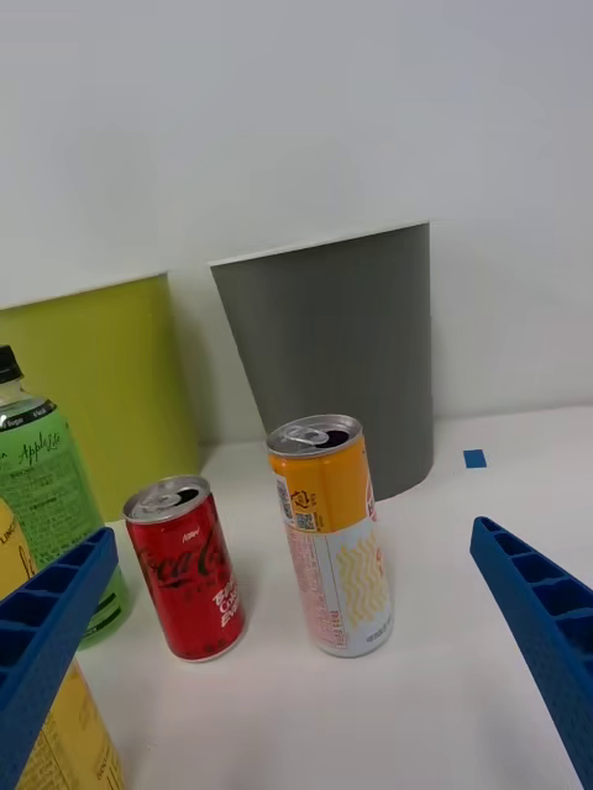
Q1. On a slide of this picture viewed from its printed side, which way from the red can at column 178, row 538 is the green bottle at column 42, row 473, left or right?
A1. left

Q2. Moving the green bottle at column 42, row 473 away from the photo's centre by pulling: which side is the puller on, left or right?
A2. left

Q3. If the orange can at column 324, row 484 were turned to face the red can at column 178, row 538, would it be facing to the left or right in the photo?
A3. left

